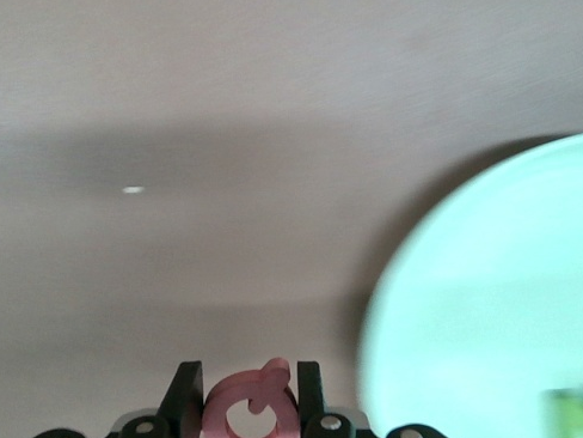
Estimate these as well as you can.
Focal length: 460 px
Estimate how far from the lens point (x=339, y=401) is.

It's about 22.9 cm away.

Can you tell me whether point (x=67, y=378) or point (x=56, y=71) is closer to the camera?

Point (x=56, y=71) is the nearer one.

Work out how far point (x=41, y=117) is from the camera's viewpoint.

20.1 cm or so.

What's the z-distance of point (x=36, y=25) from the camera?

I'd say 19.3 cm.

